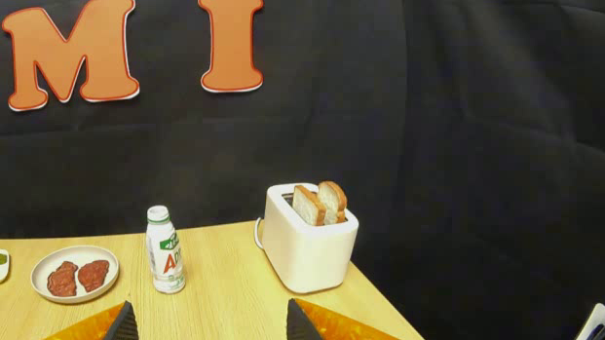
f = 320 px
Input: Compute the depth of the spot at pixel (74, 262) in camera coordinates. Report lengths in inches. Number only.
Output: 21.0
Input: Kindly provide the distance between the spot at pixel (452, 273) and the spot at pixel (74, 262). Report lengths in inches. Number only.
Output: 38.2
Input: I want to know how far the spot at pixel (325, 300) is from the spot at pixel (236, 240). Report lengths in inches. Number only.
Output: 11.7
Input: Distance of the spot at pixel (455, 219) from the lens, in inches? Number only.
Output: 30.8
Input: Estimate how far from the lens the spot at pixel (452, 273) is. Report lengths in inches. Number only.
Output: 30.5
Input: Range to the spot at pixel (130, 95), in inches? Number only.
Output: 25.5
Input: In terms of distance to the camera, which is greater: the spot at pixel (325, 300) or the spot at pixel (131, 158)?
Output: spot at pixel (131, 158)
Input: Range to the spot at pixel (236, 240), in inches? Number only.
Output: 28.9
